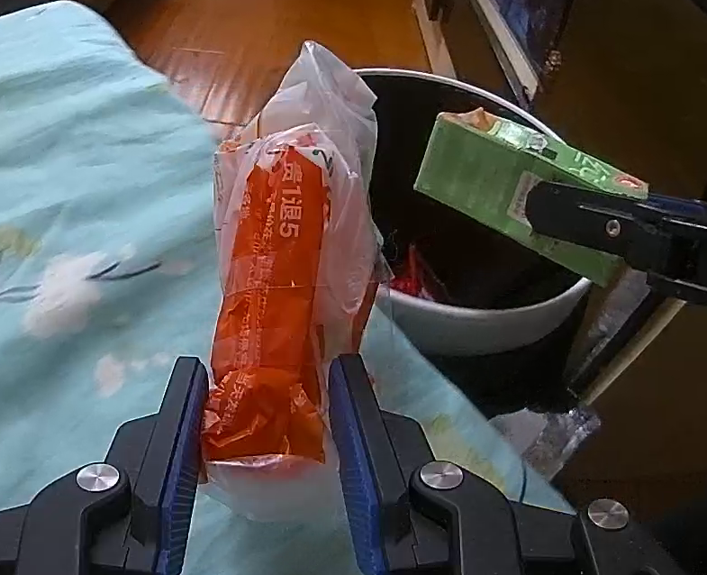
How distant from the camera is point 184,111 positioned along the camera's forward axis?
0.257 meters

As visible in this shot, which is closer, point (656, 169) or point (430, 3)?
point (656, 169)

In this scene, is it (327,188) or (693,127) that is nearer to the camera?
(327,188)

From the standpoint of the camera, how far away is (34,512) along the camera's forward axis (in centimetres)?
6.5

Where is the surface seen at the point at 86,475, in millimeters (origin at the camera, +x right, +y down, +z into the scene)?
(-39, 29, 74)

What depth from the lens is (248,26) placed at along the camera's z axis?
4.367 ft

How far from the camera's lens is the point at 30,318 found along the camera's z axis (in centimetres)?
16.2

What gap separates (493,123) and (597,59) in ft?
1.353

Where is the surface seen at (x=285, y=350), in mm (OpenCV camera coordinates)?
(-14, 13, 115)

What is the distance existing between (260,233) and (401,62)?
4.421 ft

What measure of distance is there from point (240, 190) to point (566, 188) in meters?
0.110

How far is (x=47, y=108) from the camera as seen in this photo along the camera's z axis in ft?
0.770

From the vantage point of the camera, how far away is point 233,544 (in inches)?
5.48

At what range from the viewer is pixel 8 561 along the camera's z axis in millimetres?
60

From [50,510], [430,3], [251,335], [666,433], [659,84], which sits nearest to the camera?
[50,510]

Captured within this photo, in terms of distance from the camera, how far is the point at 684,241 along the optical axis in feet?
0.401

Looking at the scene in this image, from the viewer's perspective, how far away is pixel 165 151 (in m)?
0.232

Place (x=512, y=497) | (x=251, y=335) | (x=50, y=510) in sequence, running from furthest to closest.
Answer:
(x=512, y=497), (x=251, y=335), (x=50, y=510)

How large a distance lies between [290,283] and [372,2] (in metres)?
1.709

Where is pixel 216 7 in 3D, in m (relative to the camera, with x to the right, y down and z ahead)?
(-0.367, -0.781, 1.383)

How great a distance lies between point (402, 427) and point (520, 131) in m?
0.141

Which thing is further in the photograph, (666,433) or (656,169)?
(666,433)

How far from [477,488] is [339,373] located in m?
0.041
